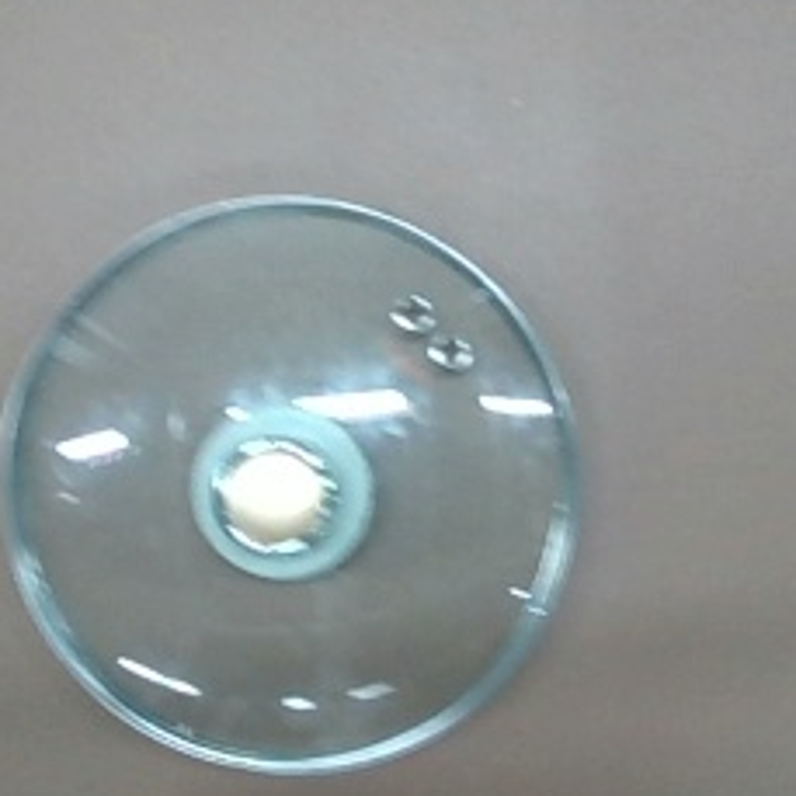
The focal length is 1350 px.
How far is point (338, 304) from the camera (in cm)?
55.8
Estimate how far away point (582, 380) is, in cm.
55.7
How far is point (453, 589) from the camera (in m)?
0.561
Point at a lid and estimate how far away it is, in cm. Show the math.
Position in the image: (293, 432)
Edge pixels: (5, 484), (575, 484)
Size in pixels = 575 − 5 = 570 px
Real size ≈ 23.8 cm
Depth = focal length × real size / size in pixels = 1350 × 23.8 / 570 = 56.4 cm
